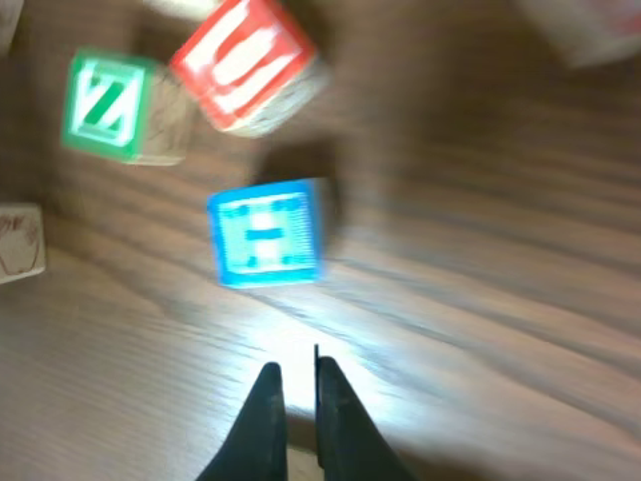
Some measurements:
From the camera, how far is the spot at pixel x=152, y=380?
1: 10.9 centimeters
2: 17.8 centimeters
2: 17.8 centimeters

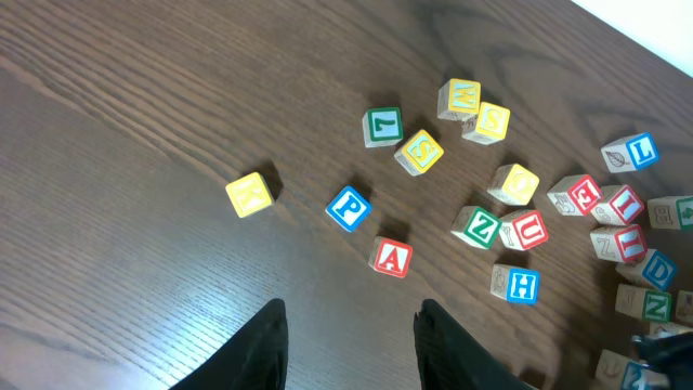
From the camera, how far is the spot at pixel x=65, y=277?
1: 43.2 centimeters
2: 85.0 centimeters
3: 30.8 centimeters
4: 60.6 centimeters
3: 30.8 centimeters

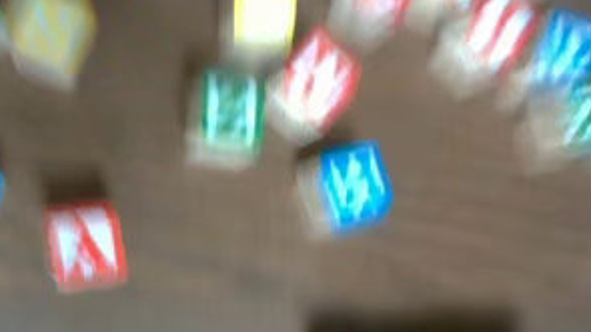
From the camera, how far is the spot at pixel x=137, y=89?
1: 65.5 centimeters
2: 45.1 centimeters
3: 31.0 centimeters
3: 31.0 centimeters

